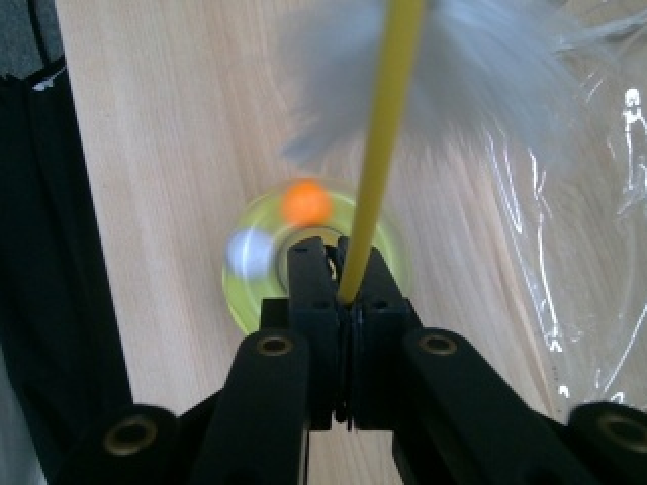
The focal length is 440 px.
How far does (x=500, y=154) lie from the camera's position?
277 millimetres

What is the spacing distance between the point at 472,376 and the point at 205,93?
233 millimetres

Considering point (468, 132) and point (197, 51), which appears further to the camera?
point (468, 132)

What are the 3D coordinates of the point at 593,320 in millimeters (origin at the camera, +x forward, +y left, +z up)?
(275, -162, -47)

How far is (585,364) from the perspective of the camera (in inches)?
10.69

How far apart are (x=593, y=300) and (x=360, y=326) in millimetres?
251

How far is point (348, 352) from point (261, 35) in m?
0.232

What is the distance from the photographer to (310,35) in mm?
264

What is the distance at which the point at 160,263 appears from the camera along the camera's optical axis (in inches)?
9.39

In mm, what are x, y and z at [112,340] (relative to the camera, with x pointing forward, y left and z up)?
(289, 144, -67)

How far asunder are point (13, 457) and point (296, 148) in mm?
242

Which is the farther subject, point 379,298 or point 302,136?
point 302,136

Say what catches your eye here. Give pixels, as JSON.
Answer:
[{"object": "orange ball", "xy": [306, 203]}]

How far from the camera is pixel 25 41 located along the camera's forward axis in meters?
0.828

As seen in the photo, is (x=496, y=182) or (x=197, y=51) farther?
(x=496, y=182)

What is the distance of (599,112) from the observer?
289 mm

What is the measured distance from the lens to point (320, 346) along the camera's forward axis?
8.0 centimetres

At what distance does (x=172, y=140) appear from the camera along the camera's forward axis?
245 mm
